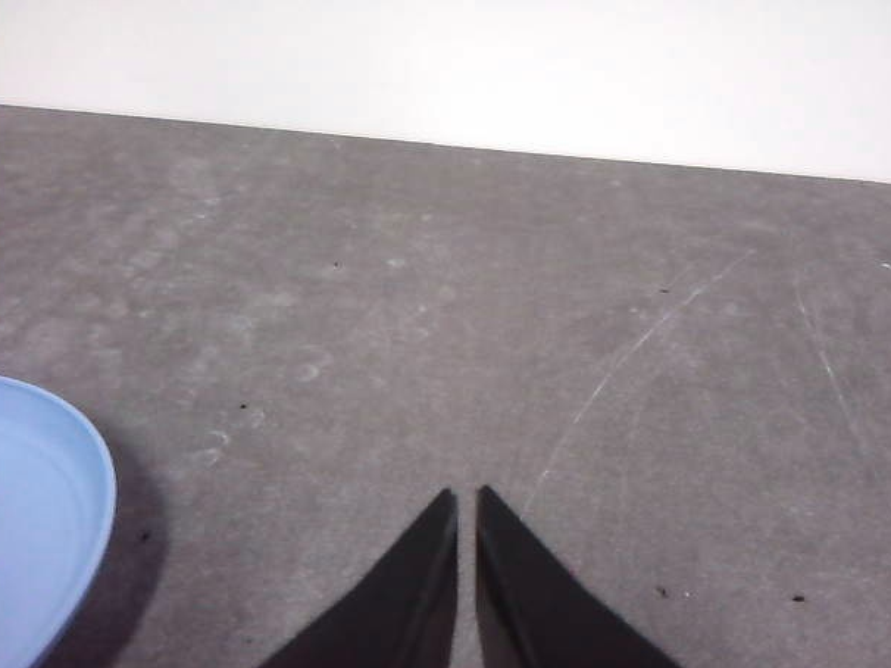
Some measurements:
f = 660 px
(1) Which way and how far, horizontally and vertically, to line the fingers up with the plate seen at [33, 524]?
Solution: left by 0.161 m; down by 0.078 m
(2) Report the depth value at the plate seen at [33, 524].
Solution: ~0.248 m
